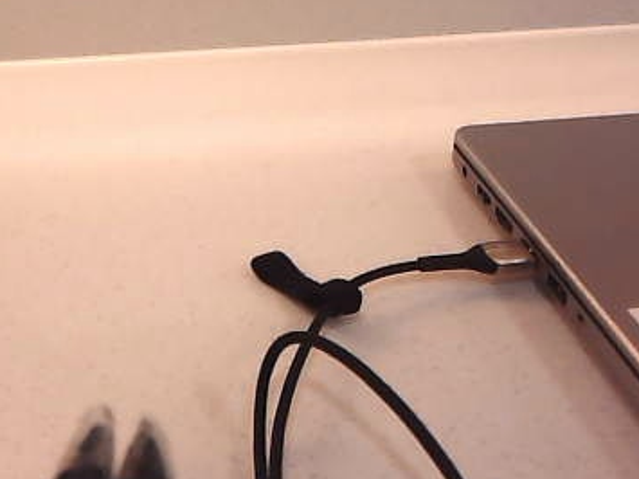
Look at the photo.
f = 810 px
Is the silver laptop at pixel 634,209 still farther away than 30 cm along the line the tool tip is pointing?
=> No
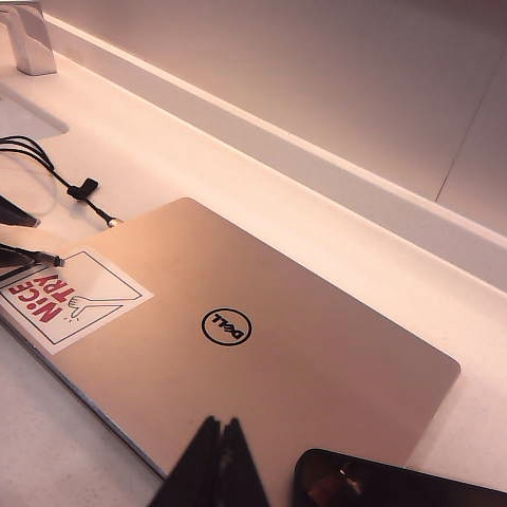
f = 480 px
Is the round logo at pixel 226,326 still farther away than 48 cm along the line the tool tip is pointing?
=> No
